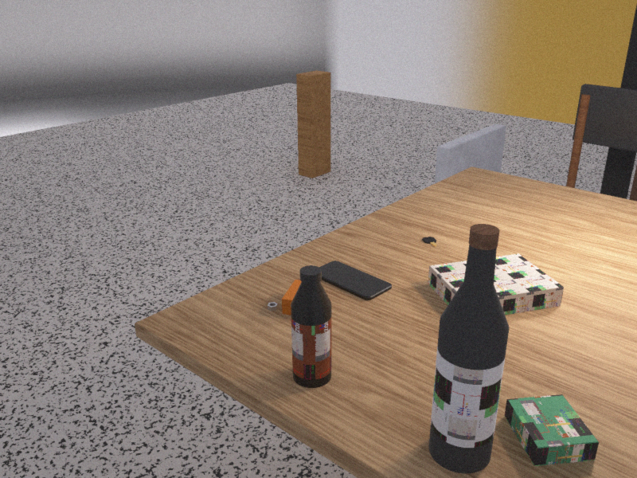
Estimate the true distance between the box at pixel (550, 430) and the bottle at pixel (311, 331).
Roughly 12.9 inches in a straight line.
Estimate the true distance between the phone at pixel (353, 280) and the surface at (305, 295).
Roughly 13.5 inches in a straight line.
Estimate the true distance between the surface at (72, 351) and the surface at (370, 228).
Roughly 48.5 inches in a straight line.
